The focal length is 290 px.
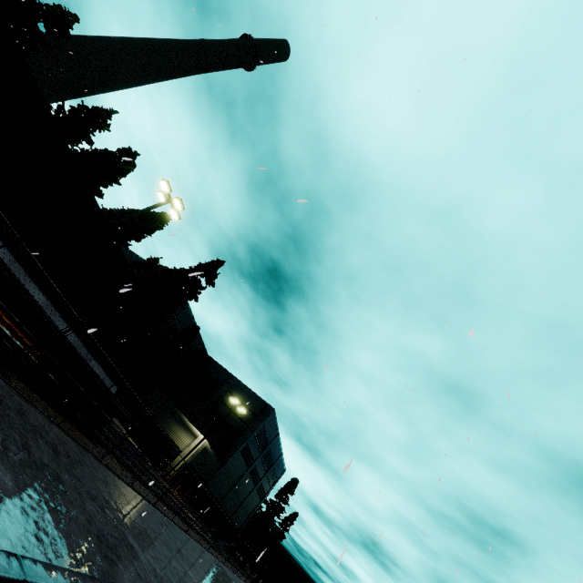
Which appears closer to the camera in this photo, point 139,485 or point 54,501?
point 54,501

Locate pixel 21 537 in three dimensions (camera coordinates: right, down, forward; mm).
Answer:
(-3245, 2960, 3502)

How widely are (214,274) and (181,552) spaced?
19.4 meters

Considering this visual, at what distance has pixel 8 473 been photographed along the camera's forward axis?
4.28m

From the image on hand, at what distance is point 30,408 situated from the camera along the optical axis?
7383 mm

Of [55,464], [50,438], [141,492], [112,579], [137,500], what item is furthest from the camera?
[141,492]

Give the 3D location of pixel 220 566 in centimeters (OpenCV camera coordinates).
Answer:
(-484, 1881, 1997)

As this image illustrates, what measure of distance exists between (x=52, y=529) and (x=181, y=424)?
109 feet

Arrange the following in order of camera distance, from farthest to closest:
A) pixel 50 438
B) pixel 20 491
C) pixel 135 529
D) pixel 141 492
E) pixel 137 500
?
pixel 141 492, pixel 137 500, pixel 135 529, pixel 50 438, pixel 20 491

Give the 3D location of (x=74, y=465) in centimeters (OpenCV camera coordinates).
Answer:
(-539, 432, 723)

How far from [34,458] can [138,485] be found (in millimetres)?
10158

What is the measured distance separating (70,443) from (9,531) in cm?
609

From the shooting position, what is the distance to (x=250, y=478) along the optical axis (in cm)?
4684

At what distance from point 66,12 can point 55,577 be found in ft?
149

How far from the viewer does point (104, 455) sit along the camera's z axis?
34.7 feet

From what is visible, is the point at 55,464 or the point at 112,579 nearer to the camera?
the point at 112,579

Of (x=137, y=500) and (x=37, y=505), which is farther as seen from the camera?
(x=137, y=500)

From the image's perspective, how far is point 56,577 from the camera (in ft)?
11.5

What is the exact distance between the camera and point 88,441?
10.8 meters

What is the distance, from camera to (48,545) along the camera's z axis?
3893 mm

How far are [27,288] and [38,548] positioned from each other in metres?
6.60

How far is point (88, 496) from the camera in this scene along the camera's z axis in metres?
6.58

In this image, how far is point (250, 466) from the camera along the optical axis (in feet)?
146
